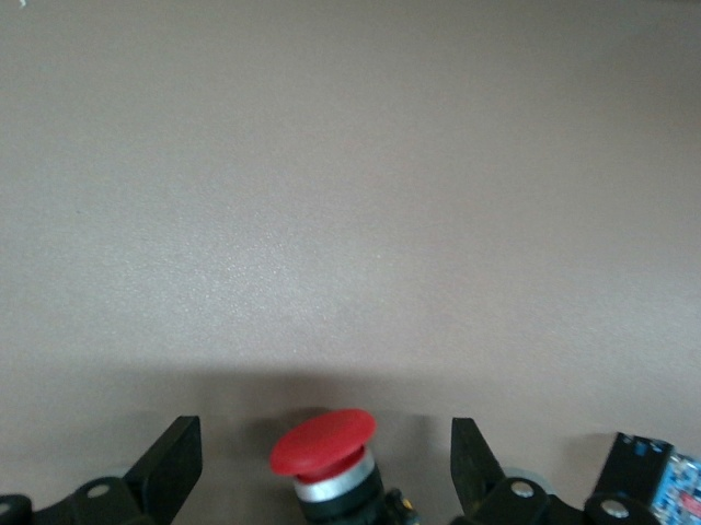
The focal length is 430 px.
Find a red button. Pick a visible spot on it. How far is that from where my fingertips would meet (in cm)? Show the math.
Where the fingertips would meet: pixel (327, 427), depth ≈ 16.4 cm
Red button: pixel (320, 448), depth ≈ 14.3 cm
Forward = object depth - fingertip depth = 14.3 - 16.4 = -2.1 cm
Right of the fingertips ≈ -0.1 cm
Down from the fingertips ≈ -0.1 cm
Distance = √(forward² + right² + down²) = √((-2.1)² + (-0.1)² + (-0.1)²) = 2.1 cm
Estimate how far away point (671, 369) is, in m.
0.201
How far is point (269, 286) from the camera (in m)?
0.171
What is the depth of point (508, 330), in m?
0.188
